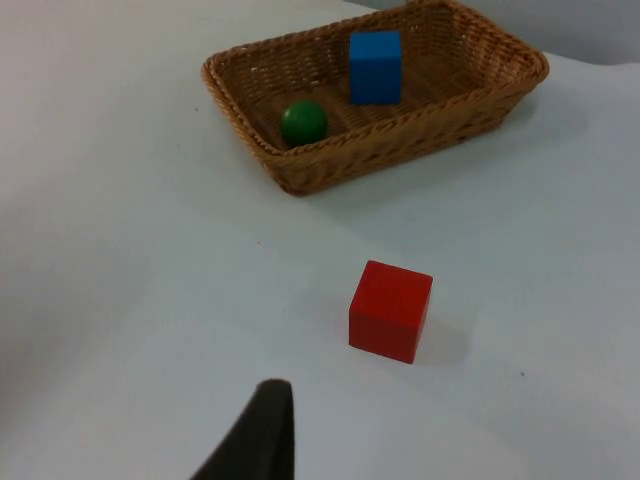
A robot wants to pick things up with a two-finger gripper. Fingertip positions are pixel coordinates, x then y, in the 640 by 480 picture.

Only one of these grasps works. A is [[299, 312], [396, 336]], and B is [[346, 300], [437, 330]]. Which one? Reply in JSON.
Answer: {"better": "B", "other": "finger_hits_object"}

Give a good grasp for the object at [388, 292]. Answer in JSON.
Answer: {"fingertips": [[343, 304], [438, 331]]}

